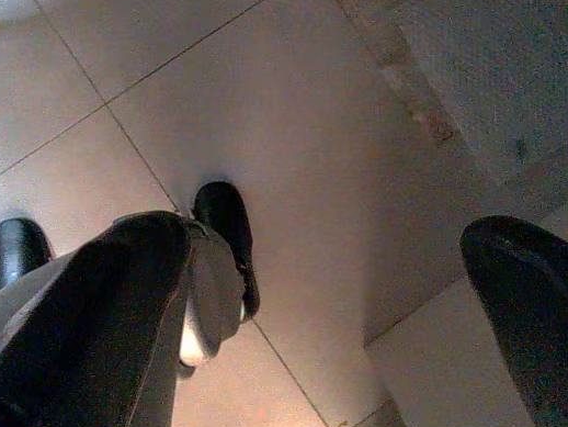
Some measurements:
How far does the point at x=211, y=167 lie from the point of view of this shot? [m]
Answer:
approximately 0.591 m
Find the distance between the point at x=480, y=236 and the camera. [m]
Answer:
approximately 0.091 m
Locate a tiled floor with one point.
Answer:
x=268, y=83
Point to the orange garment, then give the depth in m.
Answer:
no orange garment in this image
